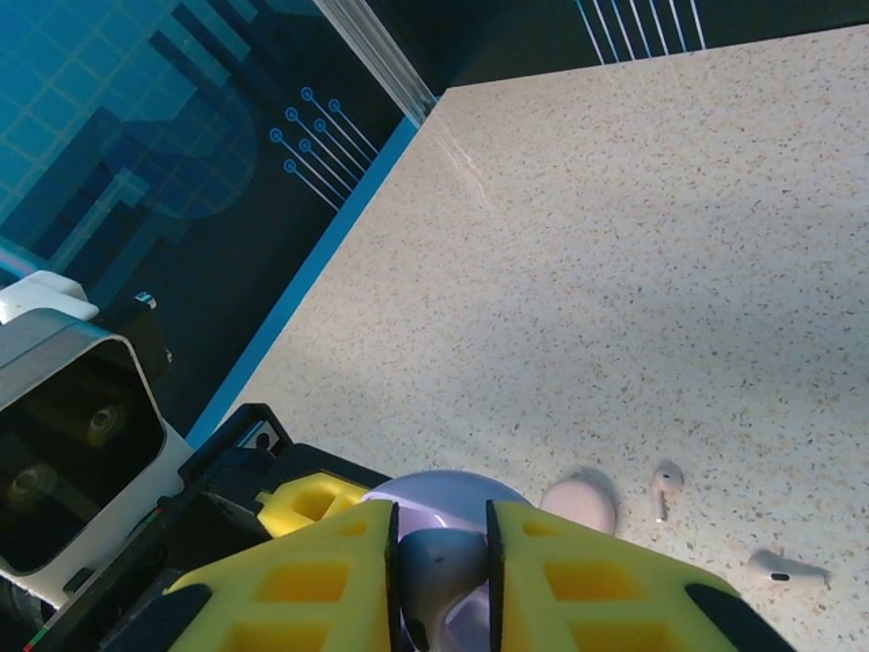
Of the two candidates, the pale pink earbud seen at (664, 489) and the purple earbud seen at (440, 577), the one nearest the TCP is the purple earbud.
The lateral move that lines the hand up with the closed pink case seen at (583, 503) is 8.9 centimetres to the right.
The distance from the camera to the closed pink case seen at (583, 503) is 33.0 centimetres.
